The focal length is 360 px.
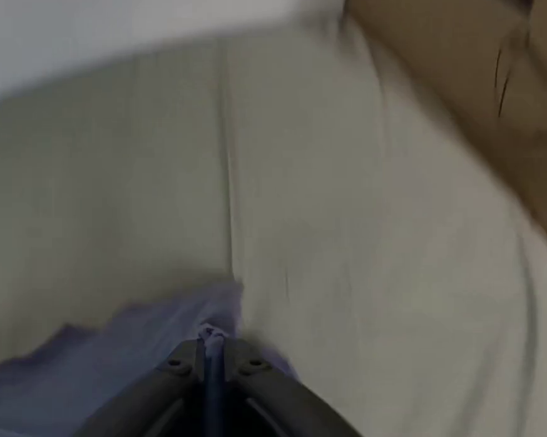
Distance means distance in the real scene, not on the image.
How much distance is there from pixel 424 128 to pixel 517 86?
0.13 m

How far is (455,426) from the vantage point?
23.9 centimetres

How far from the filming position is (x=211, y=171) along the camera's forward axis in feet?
1.23

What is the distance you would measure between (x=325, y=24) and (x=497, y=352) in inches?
22.10

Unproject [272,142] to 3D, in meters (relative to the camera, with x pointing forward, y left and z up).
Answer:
(0.400, 0.000, 0.086)

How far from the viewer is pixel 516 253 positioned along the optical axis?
0.33m

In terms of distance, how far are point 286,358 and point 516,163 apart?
0.35 metres

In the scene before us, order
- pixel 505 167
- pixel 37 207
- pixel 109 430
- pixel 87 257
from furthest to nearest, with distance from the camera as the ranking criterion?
pixel 505 167 > pixel 37 207 > pixel 87 257 > pixel 109 430

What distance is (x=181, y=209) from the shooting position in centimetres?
34.5

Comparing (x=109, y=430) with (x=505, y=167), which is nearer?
(x=109, y=430)

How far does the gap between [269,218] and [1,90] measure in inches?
21.43

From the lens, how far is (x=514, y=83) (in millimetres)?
342

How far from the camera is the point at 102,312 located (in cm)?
28.1

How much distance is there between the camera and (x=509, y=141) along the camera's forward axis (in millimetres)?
377

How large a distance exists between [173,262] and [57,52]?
47.2cm

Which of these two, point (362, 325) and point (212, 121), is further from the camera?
point (212, 121)

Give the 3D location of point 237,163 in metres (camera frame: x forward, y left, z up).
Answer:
(0.381, 0.038, 0.060)

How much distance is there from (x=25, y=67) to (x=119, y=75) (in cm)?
20.9

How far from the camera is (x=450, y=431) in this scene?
23.7 centimetres

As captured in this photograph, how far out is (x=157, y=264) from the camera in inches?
12.22

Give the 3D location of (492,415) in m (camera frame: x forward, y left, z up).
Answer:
(0.241, -0.193, -0.166)

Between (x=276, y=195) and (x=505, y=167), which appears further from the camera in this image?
(x=505, y=167)

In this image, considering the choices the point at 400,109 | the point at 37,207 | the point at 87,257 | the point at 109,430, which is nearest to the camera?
the point at 109,430
